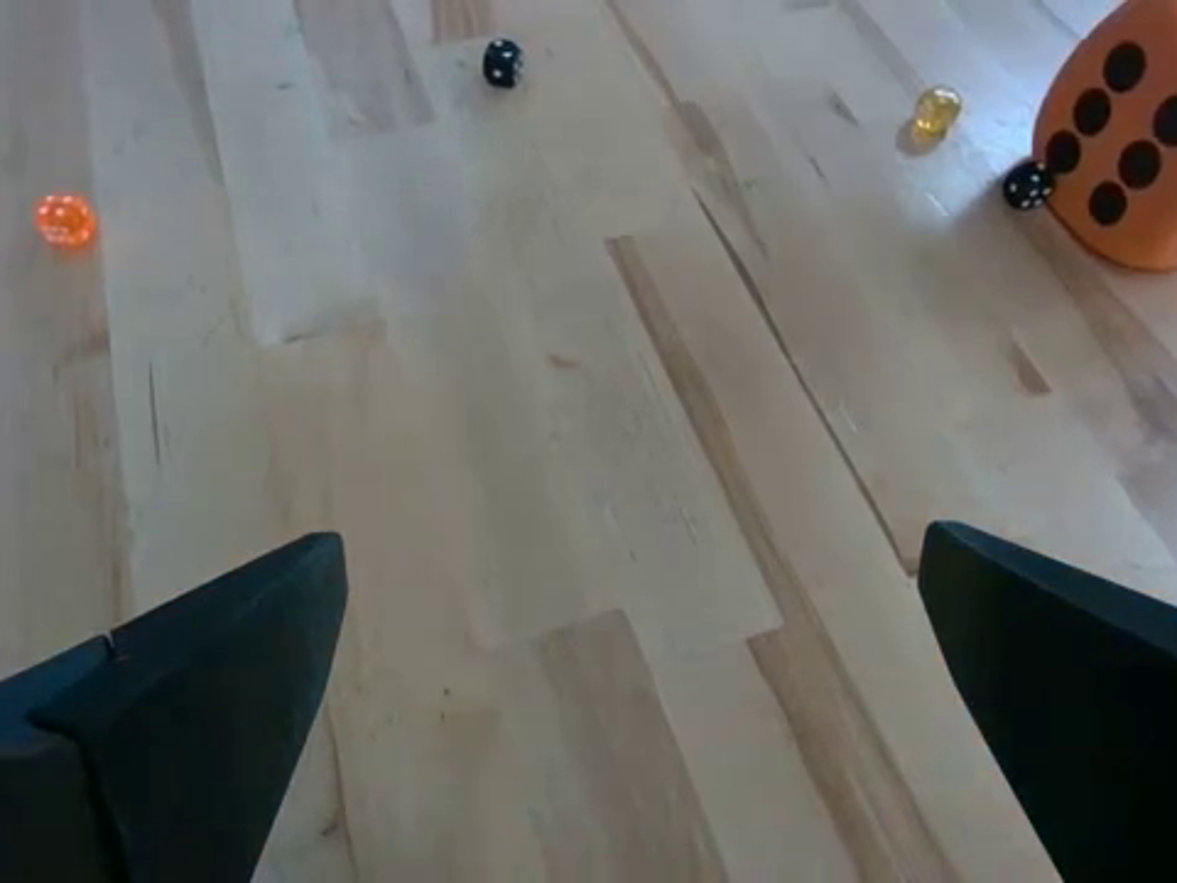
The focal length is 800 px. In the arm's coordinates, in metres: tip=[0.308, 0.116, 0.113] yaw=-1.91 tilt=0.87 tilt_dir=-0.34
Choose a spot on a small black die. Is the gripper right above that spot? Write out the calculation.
Small black die: at (501, 57)
Where the gripper would land: (614, 729)
Gap right in the image ≈ -0.044 m
Gap up in the image ≈ 0.265 m
Image right, in the arm's axes = (cos(yaw), sin(yaw)) = (cos(-1.91), sin(-1.91)) = (-0.333, -0.943)
Image up, in the arm's axes = (-sin(yaw), cos(yaw)) = (0.943, -0.333)
Move = gap right × image right + gap up × image up = -0.044 × (-0.333, -0.943) + 0.265 × (0.943, -0.333) = (0.265, -0.047) m
Target = tip + move = (0.308, 0.116) + (0.265, -0.047) = (0.573, 0.069) m
Distance to move = √(0.265² + (-0.047)²) = 0.269 m
Lined up (within 0.02 m)? 0.269 ≥ 0.02, so no
